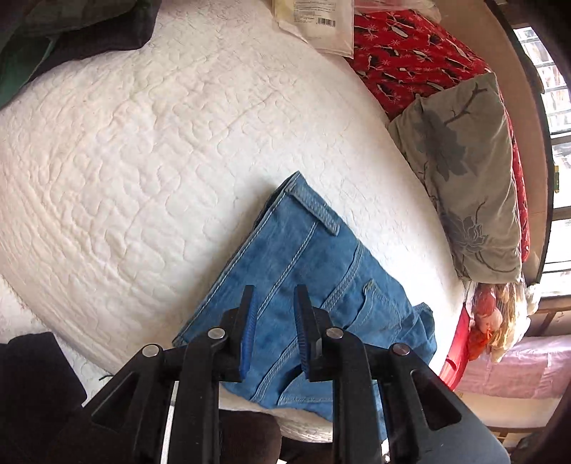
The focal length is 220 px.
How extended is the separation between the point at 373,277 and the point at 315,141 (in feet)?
0.544

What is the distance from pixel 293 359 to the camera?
0.570 feet

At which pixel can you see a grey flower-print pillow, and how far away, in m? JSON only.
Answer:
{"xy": [460, 171], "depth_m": 0.320}

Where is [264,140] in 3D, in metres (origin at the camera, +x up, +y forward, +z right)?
(0.091, 0.202, -0.011)

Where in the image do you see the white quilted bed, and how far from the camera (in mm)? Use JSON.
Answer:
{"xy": [150, 150], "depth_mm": 150}

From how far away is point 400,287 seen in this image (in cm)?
21.2

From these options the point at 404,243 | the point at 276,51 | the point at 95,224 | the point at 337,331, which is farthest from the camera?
the point at 404,243

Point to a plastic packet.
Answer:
(314,25)

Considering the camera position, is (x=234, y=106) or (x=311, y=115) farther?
(x=311, y=115)

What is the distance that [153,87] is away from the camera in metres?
0.153

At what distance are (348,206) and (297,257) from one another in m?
0.122

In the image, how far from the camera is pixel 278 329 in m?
0.166

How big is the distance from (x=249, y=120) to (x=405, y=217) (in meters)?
0.297

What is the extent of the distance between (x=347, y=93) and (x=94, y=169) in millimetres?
366

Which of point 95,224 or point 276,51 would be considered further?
point 276,51

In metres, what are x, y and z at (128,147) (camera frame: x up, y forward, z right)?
(0.071, 0.141, -0.121)

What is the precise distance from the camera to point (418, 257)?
34.9 centimetres

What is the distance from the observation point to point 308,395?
0.609ft

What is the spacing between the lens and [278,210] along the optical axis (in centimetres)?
16.7

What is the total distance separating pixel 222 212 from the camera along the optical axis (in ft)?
0.564
